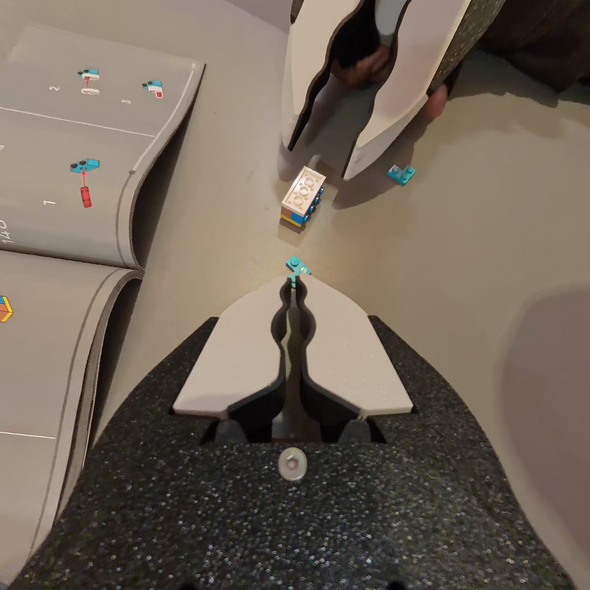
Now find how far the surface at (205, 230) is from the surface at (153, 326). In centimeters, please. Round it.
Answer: It's about 7 centimeters.
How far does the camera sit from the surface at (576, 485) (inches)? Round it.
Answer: About 6 inches from the camera.
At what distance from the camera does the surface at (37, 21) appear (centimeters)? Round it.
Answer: Looks like 19 centimeters.
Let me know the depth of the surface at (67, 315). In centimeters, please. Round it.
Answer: About 12 centimeters from the camera.
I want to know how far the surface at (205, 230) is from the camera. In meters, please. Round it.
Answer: Approximately 0.16 meters.
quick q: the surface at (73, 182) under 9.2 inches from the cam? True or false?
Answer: True.
